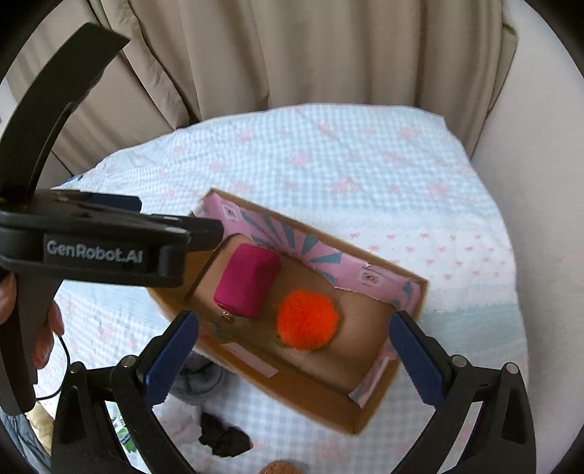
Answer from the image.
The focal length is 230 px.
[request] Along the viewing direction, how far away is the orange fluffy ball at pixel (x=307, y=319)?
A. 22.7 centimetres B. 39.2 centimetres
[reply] A
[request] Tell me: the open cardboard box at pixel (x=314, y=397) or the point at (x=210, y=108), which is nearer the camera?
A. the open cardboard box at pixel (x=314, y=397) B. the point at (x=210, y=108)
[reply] A
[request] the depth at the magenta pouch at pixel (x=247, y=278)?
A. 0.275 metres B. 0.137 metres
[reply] A
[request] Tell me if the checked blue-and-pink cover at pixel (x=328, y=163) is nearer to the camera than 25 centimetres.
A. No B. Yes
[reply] A
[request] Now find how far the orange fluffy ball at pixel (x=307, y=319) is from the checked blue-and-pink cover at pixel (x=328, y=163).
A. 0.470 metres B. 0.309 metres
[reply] B
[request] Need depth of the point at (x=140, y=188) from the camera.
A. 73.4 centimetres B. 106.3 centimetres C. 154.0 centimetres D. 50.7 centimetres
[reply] D
